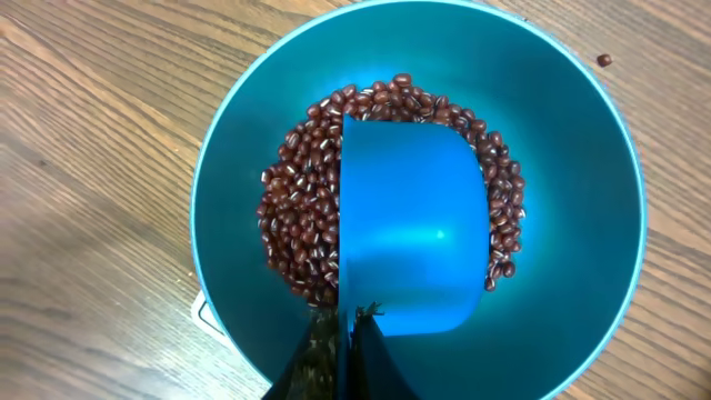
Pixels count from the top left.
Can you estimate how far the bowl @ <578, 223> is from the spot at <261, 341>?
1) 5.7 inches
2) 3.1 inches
1
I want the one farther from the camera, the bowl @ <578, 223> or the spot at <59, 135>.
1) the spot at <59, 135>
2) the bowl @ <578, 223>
1
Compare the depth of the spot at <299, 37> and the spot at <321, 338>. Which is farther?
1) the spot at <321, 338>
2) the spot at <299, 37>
2
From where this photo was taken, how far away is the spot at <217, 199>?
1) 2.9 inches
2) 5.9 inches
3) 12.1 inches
2
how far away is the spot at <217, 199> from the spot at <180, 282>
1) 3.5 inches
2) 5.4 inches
2
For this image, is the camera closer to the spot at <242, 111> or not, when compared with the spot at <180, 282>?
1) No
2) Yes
2
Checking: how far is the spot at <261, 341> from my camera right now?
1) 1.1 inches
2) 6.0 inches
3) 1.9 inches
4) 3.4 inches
2
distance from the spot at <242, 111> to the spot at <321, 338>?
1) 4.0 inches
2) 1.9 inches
1
